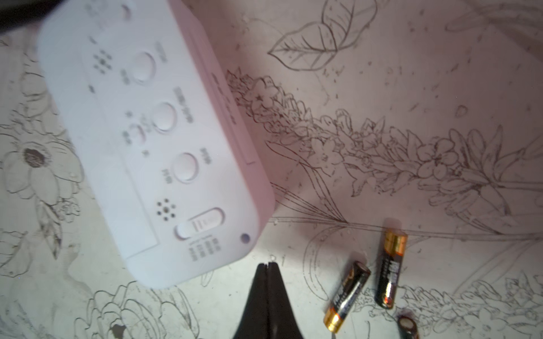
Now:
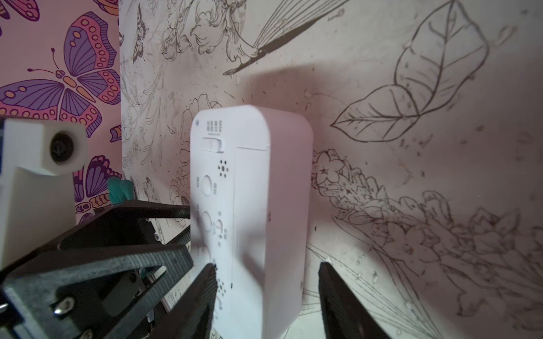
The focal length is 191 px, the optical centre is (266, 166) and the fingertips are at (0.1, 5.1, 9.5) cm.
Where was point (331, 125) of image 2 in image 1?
[268, 52]
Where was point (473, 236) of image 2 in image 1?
[362, 138]
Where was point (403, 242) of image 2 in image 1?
[321, 152]
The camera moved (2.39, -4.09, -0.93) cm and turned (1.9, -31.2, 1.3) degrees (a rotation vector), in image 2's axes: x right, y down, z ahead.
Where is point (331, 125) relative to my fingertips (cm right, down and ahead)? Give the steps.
Match in image 1: (268, 52)
Lens distortion: small
With the camera's turn undone = (268, 52) rotated by (-1.9, 31.2, -1.3) degrees = (380, 41)
Shift in y = 41 - 125 = -84 px
Pixels from centre = 41 - 166 = -125 px
Depth = (focal length × move down - pixels from centre × move ahead) / shift = (191 × (-4.09) - (-125) × (-0.93)) / (-84) = (-781.19 - 116.25) / (-84) = -897.44 / (-84) = 10.7 cm
Right of the camera ≈ 3.6 cm
Down from the camera ≈ -2.1 cm
Offset = (right, down, depth) - fingertips = (3.6, -2.1, 10.7) - (0.1, 5.1, 9.5) = (3.5, -7.2, 1.2) cm
Between the fingers? no
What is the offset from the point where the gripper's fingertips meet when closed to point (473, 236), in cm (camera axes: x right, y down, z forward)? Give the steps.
Match in image 1: (362, 138)
Lens distortion: small
With the camera's turn undone = (362, 138) rotated by (-1.9, 31.2, -1.3) degrees = (567, 123)
Shift in y = 123 - 236 = -113 px
Pixels from centre = 123 - 166 = -43 px
Depth = (focal length × move down - pixels from centre × move ahead) / shift = (191 × (-4.09) - (-43) × (-0.93)) / (-113) = (-781.19 - 39.99) / (-113) = -821.18 / (-113) = 7.3 cm
Right of the camera ≈ 7.9 cm
Down from the camera ≈ 2.5 cm
Offset = (right, down, depth) - fingertips = (7.9, 2.5, 7.3) - (0.1, 5.1, 9.5) = (7.8, -2.6, -2.2) cm
Between the fingers? no
